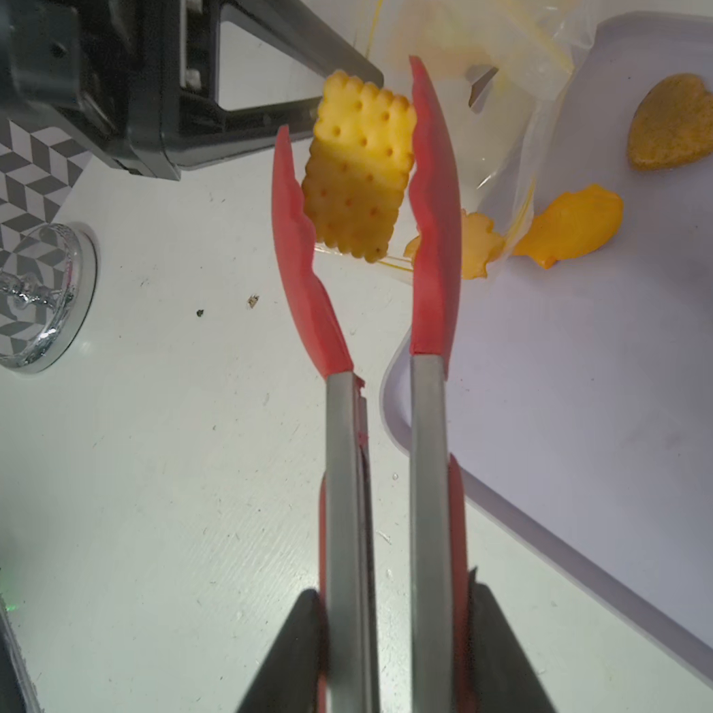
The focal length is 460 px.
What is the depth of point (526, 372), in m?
0.25
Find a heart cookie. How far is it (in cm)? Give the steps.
Position in the image: (688, 120)
Endpoints: (659, 81), (698, 159)
Apparent span = √((698 - 659)² + (159 - 81)²) = 87 px
Real span ≈ 4.7 cm
Distance = focal length · real span / apparent span = 460 · 4.7 / 87 = 24.9 cm
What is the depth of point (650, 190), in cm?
24.6
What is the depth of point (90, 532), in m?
0.35
